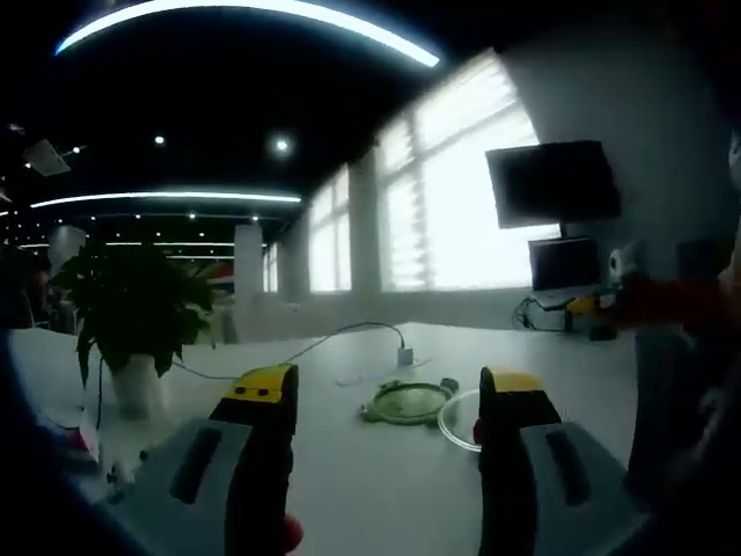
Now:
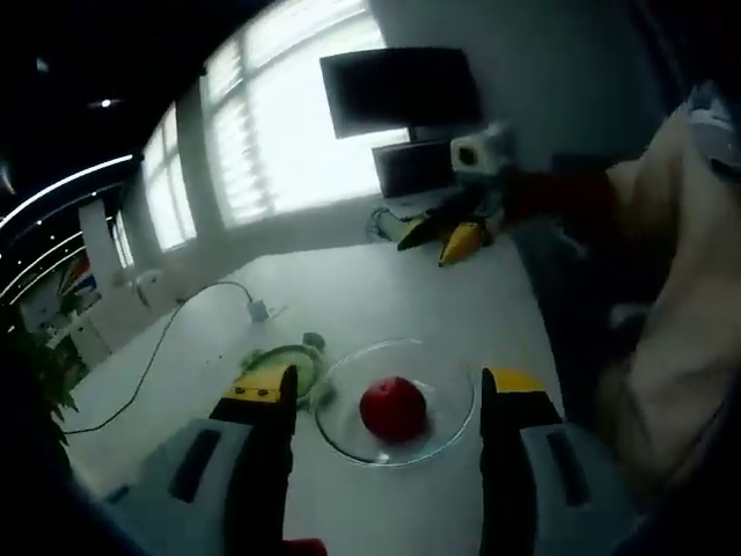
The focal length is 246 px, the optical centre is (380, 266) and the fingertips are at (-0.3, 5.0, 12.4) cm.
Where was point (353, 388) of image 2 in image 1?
[470, 416]
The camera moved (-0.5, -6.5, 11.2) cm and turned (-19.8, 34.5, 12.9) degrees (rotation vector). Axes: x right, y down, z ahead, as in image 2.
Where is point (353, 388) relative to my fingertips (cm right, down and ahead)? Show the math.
Same point in image 1: (470, 416)
Lens distortion: too large to triangulate
Estimated depth: about 30.2 cm
Right of the camera: about -3.6 cm
Down from the camera: about 16.5 cm
Offset = (right, down, depth) - fingertips = (-3.6, 16.5, 30.2) - (-0.3, 5.0, 12.4) = (-3.3, 11.5, 17.8) cm
If I closed now, would that point be between the fingertips? no
